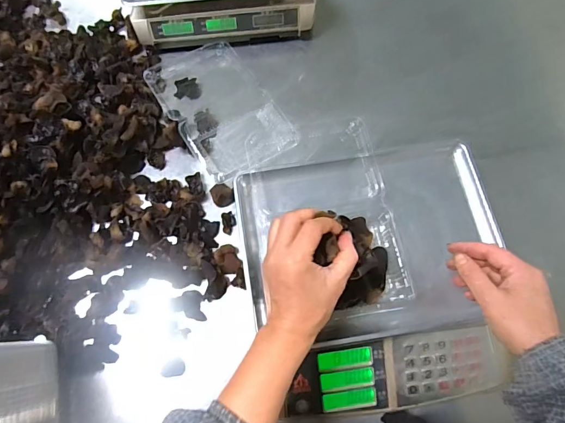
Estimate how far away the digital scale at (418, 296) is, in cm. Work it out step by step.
Edge pixels: (250, 288), (505, 245)
Physical span ≈ 36.2 cm
Apparent span = √((505 - 250)² + (288 - 245)²) = 259 px
Focal length ≈ 400 px
Distance from the camera = focal length · physical span / apparent span = 400 · 36.2 / 259 = 55.9 cm
